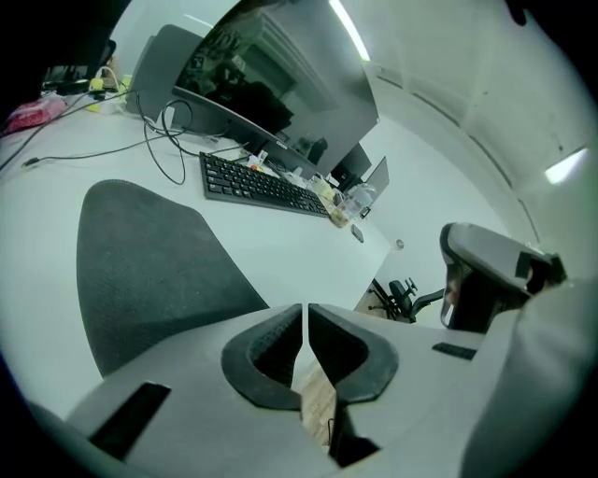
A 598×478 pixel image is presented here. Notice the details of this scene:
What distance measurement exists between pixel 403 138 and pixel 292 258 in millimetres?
3248

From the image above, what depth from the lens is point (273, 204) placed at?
29.4cm

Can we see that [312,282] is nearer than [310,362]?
No

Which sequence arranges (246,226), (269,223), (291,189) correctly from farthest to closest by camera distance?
(291,189) > (269,223) > (246,226)

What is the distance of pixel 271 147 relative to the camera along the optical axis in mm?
446

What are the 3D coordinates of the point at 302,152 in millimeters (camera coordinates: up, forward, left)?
(292, 440, -3)

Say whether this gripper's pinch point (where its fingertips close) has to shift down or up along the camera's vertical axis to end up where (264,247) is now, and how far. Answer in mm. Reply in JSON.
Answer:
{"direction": "up", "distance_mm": 38}

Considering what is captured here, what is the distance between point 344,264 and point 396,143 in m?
3.047

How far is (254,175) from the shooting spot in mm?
301

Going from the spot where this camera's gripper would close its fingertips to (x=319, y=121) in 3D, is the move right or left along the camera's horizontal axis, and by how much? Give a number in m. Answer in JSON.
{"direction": "right", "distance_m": 0.046}

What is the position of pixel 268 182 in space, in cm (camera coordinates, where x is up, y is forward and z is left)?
(13.8, 33.4, 8.2)

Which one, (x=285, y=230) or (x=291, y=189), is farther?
(x=291, y=189)

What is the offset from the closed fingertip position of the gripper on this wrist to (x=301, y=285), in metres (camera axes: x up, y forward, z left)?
(-0.018, 0.094, 0.008)

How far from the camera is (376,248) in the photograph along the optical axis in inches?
30.20

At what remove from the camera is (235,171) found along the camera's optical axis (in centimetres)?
25.9

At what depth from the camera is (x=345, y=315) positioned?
9.2 centimetres

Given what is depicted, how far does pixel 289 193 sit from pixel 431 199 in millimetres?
2700

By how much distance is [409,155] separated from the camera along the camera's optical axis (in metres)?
1.969

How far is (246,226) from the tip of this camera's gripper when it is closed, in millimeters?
155

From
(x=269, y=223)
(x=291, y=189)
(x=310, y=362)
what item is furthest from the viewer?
(x=291, y=189)

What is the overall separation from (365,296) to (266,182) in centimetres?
219.7

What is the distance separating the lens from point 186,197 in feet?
0.538

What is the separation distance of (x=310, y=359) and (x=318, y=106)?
21.44 inches

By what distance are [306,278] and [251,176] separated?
24.7cm

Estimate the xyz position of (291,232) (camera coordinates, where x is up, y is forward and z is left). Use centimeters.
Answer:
(1.0, 28.9, 2.0)

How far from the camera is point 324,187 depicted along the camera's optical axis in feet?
2.389

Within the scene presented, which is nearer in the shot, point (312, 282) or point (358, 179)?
point (312, 282)
